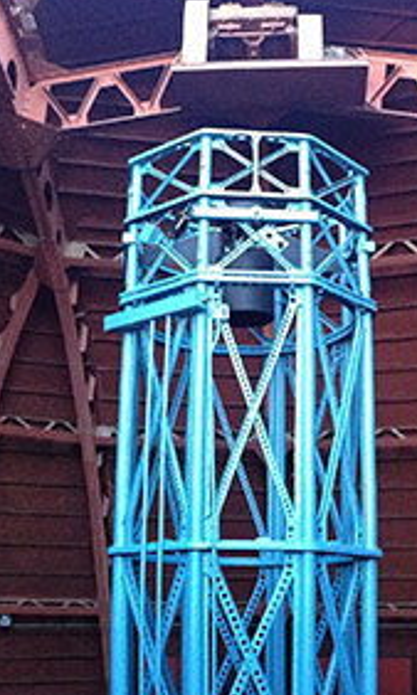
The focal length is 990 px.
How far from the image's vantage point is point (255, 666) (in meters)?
8.72

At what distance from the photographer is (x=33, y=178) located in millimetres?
14759

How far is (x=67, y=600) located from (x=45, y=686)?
164 cm

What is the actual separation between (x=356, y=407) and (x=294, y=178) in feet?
19.9

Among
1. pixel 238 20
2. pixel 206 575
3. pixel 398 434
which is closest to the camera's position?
pixel 206 575

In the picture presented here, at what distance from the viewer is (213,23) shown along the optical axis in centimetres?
1339

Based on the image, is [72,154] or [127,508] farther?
[72,154]

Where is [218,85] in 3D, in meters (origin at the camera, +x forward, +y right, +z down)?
(13.06, 0.13, -3.17)

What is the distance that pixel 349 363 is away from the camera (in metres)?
10.4

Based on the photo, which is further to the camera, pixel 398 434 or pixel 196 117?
pixel 398 434

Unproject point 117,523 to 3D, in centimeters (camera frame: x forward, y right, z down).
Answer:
(1012, -95, 182)

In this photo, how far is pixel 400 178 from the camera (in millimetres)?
15070

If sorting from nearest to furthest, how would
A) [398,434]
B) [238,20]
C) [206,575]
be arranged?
[206,575] < [238,20] < [398,434]

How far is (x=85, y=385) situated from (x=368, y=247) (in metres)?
7.06

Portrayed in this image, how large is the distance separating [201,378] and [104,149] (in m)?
6.63

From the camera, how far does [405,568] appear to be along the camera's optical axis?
16.6 m

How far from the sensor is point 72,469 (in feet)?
55.9

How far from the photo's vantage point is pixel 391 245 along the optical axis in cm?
1569

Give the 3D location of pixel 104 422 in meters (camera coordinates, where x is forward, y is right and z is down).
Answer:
(16.74, -1.74, 1.28)

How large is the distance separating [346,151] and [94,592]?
27.1 ft

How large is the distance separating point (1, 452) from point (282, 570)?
846 cm

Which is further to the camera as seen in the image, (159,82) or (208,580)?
(159,82)

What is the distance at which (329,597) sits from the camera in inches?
377
